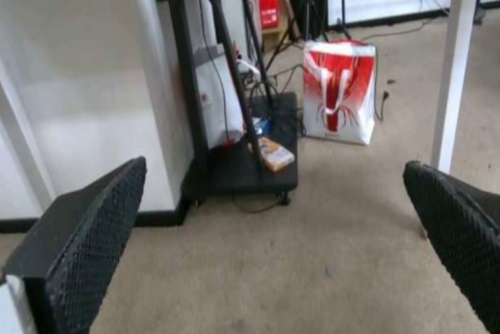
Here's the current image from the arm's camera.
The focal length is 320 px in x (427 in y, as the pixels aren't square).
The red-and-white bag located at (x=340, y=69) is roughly 27.6 centimetres across.
